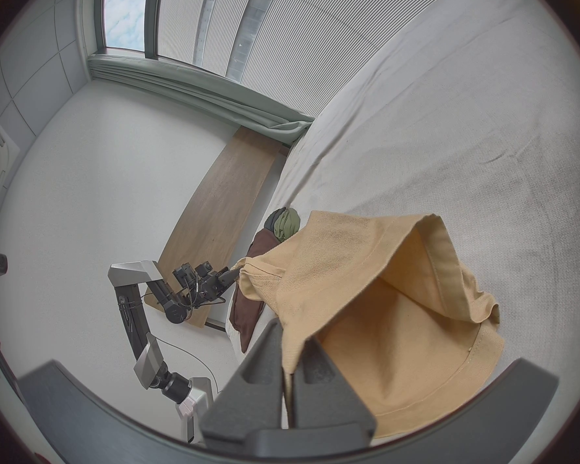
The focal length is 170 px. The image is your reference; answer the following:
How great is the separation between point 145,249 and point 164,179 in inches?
19.44

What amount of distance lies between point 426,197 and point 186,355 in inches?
49.80

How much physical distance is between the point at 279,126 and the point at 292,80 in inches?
13.49

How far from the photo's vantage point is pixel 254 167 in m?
1.208

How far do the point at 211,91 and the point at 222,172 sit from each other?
65.1cm

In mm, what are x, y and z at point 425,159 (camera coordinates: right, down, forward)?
(191, -101, 188)

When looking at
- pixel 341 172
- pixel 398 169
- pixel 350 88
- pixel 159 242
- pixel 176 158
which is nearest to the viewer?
pixel 398 169

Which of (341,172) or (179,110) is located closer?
(341,172)

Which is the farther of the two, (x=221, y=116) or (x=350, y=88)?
(x=221, y=116)

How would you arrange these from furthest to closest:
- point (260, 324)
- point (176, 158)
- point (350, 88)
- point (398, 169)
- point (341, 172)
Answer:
point (176, 158), point (350, 88), point (260, 324), point (341, 172), point (398, 169)

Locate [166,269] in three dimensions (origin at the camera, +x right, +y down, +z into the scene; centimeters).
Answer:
(-70.9, 21.8, 82.8)

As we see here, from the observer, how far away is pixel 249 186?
1.157 m

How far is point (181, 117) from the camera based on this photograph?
1.099 meters

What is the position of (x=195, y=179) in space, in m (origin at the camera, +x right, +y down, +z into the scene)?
(-0.666, -0.371, 1.065)

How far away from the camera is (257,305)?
0.488 m

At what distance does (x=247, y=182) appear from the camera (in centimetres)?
115.7

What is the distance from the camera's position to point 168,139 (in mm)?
1027

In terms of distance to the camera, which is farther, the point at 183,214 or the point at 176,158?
the point at 176,158

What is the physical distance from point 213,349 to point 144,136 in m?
1.605

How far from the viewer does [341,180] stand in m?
0.387

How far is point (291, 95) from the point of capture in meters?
0.997

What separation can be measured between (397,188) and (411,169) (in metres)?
0.035

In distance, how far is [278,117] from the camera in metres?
1.099
